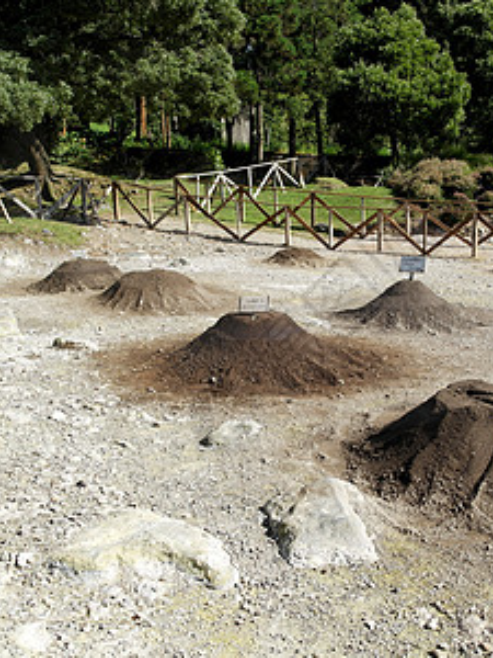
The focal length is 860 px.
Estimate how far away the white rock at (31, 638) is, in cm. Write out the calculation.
Edge pixels: (10, 639), (53, 639)
Physical span ≈ 20.3 cm
Apparent span = 53 − 10 = 43 px
Depth = focal length × physical span ÷ apparent span = 860 × 20.3 ÷ 43 = 406.0 cm
